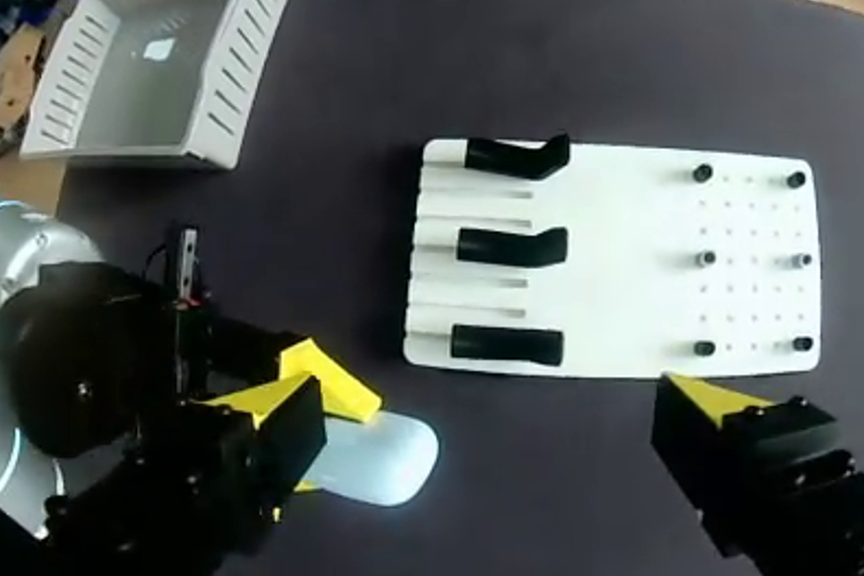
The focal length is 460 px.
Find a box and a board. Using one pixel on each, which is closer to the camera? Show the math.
Box: pixel (162, 40), depth ≈ 40.1 cm
Board: pixel (749, 269), depth ≈ 28.9 cm
Compare the depths: 28.9 < 40.1
Closer to the camera: board
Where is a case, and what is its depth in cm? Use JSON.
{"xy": [380, 461], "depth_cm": 14.2}
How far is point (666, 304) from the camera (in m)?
0.290
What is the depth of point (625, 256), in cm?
29.9
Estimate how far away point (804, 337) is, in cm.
26.8
